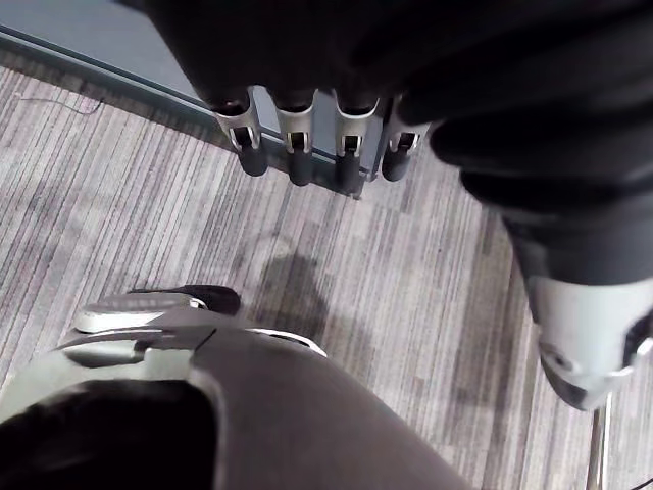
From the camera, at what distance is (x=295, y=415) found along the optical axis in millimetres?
99

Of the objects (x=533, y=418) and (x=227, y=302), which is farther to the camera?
(x=533, y=418)

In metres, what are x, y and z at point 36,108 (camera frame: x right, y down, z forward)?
(-0.493, -0.239, 0.504)

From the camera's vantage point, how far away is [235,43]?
0.070 m

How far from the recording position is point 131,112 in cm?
54.2

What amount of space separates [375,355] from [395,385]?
0.072m

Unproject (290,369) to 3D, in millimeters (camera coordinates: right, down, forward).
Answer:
(-18, 46, 124)

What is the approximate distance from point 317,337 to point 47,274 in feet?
1.491

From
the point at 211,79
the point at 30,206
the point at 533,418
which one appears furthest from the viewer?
the point at 533,418

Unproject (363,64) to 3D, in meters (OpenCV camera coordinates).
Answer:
(0.006, -0.041, 0.067)

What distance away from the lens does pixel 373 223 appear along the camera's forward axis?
0.647 metres

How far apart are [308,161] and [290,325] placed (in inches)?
18.39

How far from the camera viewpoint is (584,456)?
28.94 inches

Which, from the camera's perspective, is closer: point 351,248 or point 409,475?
point 409,475

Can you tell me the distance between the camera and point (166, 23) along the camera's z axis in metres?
0.066

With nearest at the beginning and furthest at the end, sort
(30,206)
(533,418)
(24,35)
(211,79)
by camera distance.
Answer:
(211,79), (24,35), (30,206), (533,418)

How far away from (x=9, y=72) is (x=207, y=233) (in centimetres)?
40.6

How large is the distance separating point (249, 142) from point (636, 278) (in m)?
0.136

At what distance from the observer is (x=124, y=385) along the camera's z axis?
115 mm

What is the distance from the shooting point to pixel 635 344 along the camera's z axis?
8.4cm

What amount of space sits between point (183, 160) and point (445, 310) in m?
0.598

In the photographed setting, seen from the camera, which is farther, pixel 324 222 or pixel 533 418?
pixel 533 418

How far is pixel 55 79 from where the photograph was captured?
514mm
